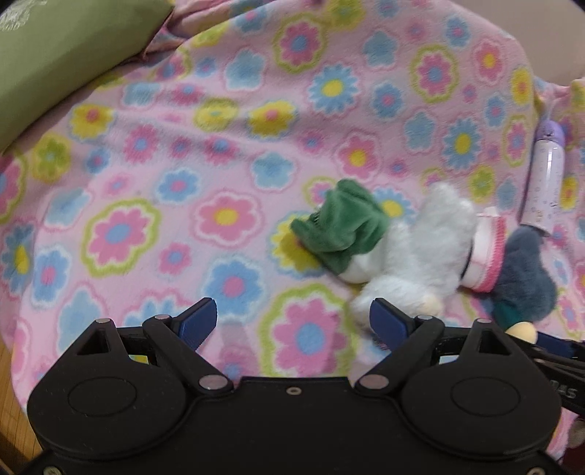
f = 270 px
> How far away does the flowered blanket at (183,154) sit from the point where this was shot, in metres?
The estimated depth of the flowered blanket at (183,154) from the camera is 0.26 metres.
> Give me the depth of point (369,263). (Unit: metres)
Point (369,263) lies at roughly 0.18 metres from the camera.
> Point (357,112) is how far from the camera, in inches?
Point (357,112) has a depth from the camera of 12 inches.
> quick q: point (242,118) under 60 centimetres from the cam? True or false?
true
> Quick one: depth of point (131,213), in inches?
Along the camera's viewing axis, point (131,213) is 8 inches out.
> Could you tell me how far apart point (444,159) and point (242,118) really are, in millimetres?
Going straight from point (444,159) to point (242,118) covers 265 millimetres.
